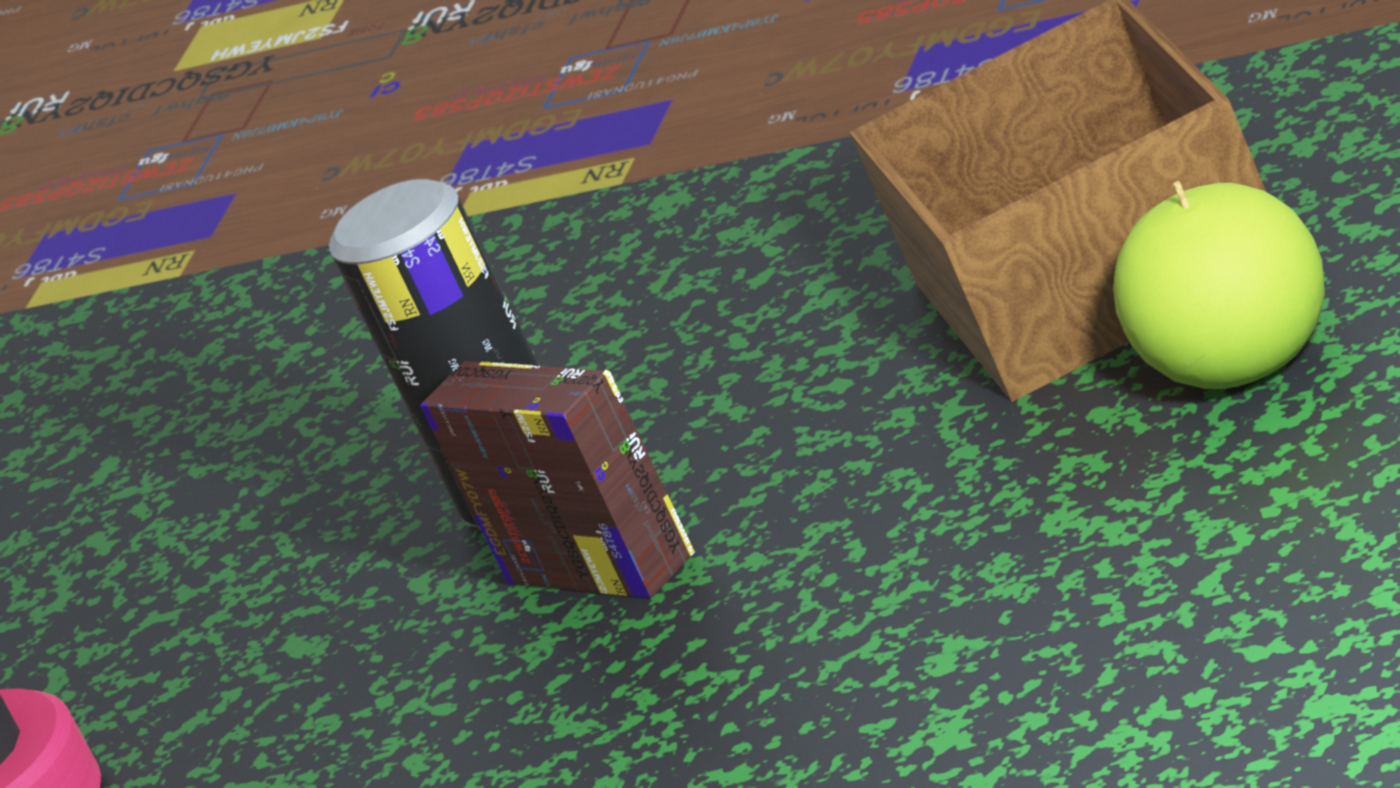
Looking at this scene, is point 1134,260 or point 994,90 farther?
point 994,90

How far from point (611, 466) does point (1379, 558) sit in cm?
30.9

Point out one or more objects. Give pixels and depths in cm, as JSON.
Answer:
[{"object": "box", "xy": [558, 478], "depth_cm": 233.2}]

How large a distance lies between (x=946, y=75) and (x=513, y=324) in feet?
6.34

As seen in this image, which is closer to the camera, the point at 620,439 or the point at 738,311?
the point at 620,439

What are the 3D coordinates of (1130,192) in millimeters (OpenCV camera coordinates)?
(160, -75, 2343)

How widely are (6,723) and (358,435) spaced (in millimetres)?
245

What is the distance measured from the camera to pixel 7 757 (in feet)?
7.74

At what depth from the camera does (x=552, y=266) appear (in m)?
2.61

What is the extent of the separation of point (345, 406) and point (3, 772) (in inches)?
11.19

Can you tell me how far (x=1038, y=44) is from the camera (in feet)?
8.01

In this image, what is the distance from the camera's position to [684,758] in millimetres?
2241

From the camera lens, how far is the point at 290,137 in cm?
464.7

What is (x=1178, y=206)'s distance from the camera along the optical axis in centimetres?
228.8

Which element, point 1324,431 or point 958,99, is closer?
point 1324,431

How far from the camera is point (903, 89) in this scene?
4.32m

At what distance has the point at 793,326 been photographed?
97.67 inches

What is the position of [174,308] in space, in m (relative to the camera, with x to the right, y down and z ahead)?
(-0.226, -0.037, 2.713)
